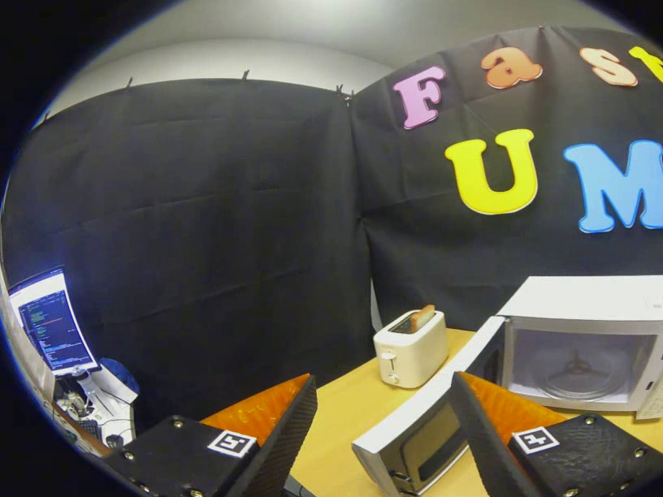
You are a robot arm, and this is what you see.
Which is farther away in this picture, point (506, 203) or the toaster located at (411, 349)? Point (506, 203) is further.
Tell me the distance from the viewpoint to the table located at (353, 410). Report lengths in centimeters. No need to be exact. Around 49 cm.
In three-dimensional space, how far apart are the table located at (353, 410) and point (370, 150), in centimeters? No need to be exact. It comes to 114 cm.
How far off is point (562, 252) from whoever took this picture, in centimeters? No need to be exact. Roughly 56 cm.
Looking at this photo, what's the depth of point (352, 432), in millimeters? 412 mm from the camera.
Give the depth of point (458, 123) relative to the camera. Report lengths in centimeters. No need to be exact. Approximately 79 cm.
